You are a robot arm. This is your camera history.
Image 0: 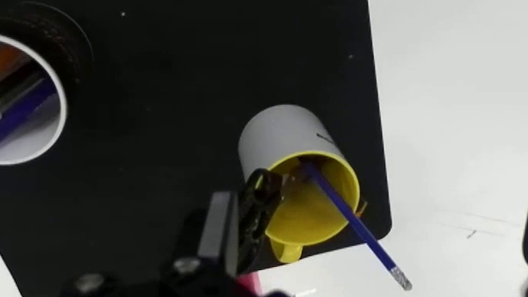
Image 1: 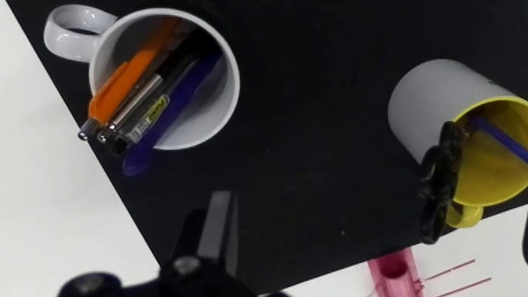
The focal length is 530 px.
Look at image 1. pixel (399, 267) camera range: 20 inches.
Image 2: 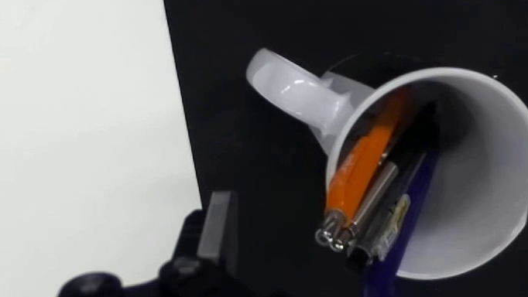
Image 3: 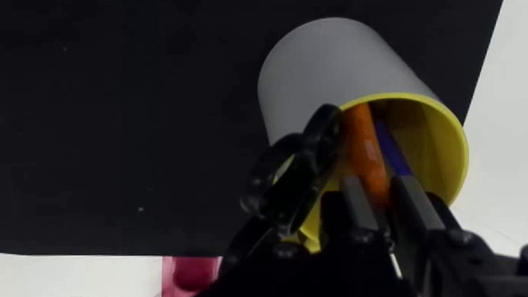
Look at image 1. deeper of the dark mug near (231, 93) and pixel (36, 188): Pixel (36, 188).
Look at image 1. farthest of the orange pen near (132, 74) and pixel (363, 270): Pixel (363, 270).
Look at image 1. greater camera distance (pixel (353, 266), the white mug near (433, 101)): Pixel (353, 266).
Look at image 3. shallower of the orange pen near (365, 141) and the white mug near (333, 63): The orange pen.
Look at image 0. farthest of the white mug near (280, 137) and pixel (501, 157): Pixel (501, 157).
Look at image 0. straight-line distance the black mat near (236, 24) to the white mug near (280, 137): 4 inches.
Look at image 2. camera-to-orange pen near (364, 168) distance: 8 inches.
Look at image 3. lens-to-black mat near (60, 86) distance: 12 inches.
